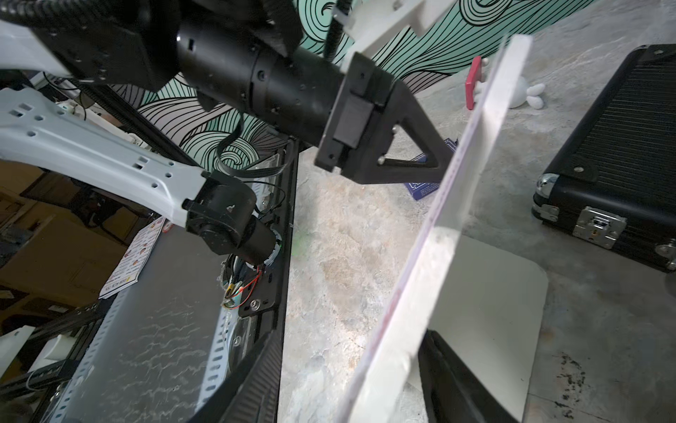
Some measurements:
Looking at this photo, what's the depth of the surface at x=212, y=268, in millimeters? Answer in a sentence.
From where the picture was taken, the surface at x=212, y=268 is about 450 millimeters away.
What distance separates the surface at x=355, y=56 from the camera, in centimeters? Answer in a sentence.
The z-distance from the camera to the surface at x=355, y=56 is 13.2 centimeters.
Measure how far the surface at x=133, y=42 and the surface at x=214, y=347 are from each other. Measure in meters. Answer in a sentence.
A straight line from the surface at x=133, y=42 to the surface at x=214, y=347 would be 0.350 meters long.
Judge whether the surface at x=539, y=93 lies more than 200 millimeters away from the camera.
yes
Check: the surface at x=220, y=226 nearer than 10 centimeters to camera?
no
